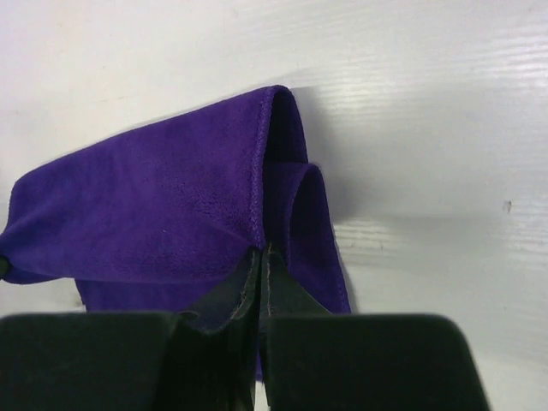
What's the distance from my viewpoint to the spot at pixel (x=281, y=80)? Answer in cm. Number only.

19.3

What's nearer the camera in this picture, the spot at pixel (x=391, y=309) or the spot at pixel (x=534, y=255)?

spot at pixel (x=534, y=255)

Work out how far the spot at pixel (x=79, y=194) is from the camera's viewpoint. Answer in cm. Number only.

26.3

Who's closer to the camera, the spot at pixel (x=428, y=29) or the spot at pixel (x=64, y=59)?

spot at pixel (x=428, y=29)

